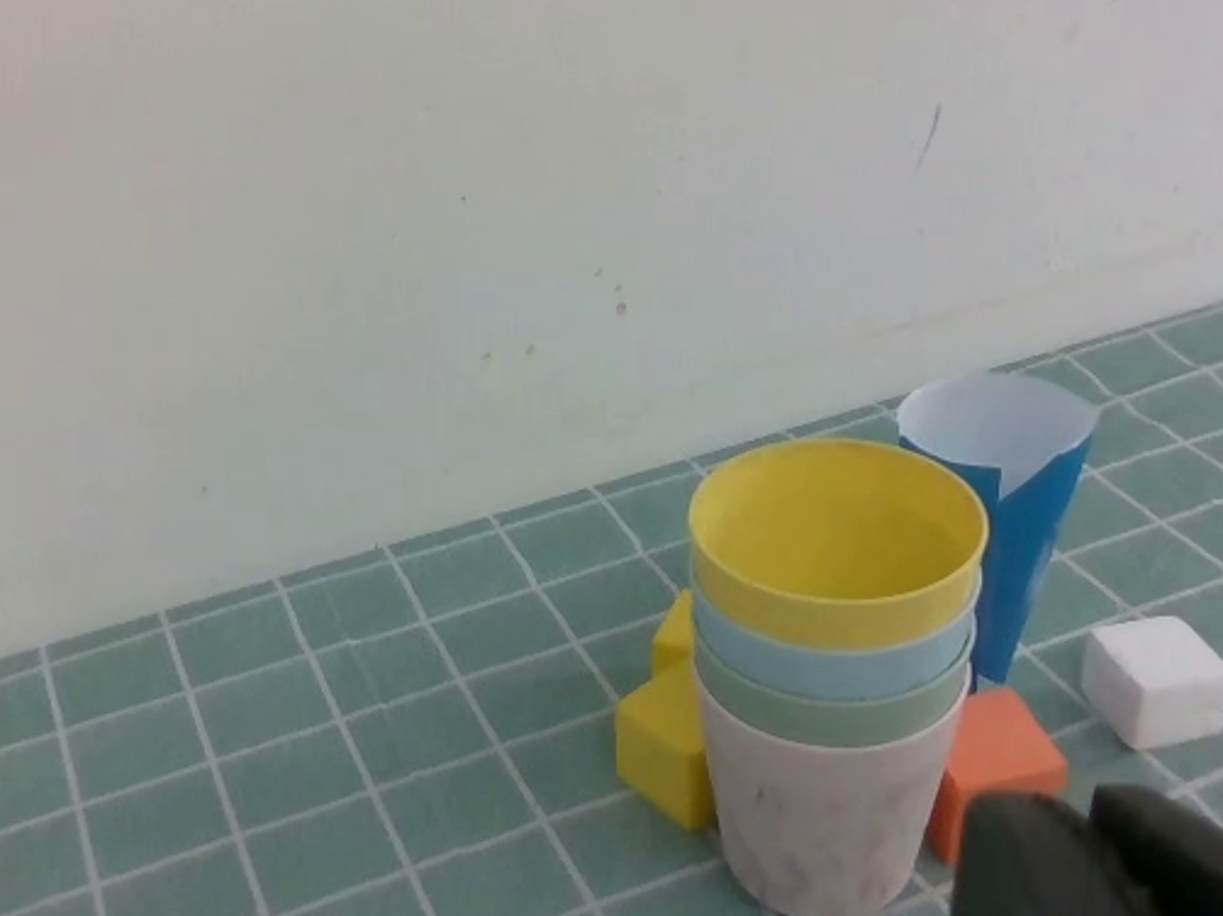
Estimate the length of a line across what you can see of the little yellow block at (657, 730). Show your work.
True span ≈ 4.7 cm
Edges: (650, 683), (670, 818)
Apparent span = √((670 − 650)² + (818 − 683)²) = 136 px
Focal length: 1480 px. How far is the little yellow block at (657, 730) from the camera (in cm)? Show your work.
Distance = focal length × true span ÷ apparent span = 1480 × 4.7 ÷ 136 = 51.1 cm
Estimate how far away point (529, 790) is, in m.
0.53
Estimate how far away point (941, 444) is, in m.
0.47
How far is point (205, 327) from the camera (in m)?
0.59
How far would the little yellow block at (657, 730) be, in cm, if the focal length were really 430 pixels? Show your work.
Distance = focal length × true span ÷ apparent span = 430 × 4.7 ÷ 136 = 14.9 cm
